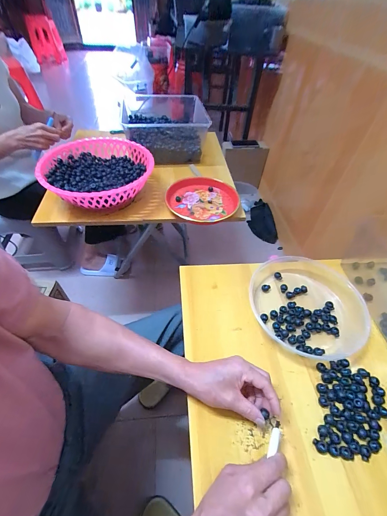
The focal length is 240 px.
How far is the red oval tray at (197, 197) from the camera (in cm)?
73.1
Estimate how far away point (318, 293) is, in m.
0.488
